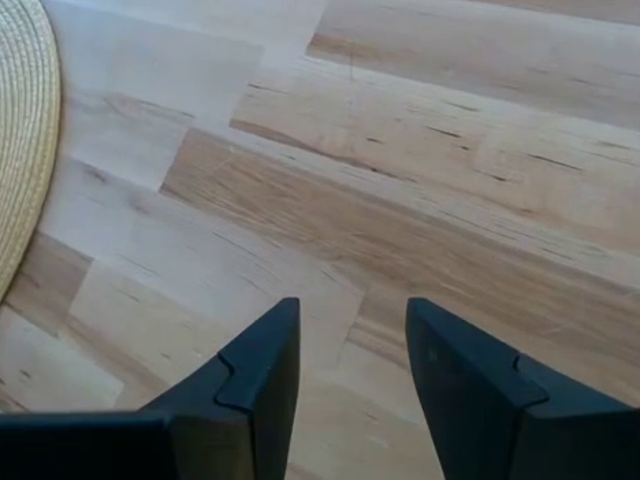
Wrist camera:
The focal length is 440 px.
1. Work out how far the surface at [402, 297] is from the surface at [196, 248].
100 mm
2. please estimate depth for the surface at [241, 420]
54 mm
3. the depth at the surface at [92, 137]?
248 mm
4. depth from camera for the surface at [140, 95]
245 mm
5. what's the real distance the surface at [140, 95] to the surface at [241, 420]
235 mm
